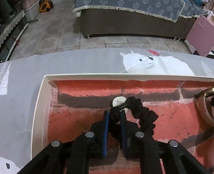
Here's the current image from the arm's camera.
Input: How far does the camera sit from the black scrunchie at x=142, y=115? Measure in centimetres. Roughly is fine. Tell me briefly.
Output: The black scrunchie at x=142, y=115 is at a depth of 13 centimetres.
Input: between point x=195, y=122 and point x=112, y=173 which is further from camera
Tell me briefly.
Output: Of point x=195, y=122 and point x=112, y=173, the more remote from the camera is point x=195, y=122.
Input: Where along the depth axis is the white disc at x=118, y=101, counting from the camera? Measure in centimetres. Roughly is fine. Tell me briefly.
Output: The white disc at x=118, y=101 has a depth from the camera of 14 centimetres.
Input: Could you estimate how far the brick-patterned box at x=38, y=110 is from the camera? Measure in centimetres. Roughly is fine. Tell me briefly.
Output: The depth of the brick-patterned box at x=38, y=110 is 11 centimetres.
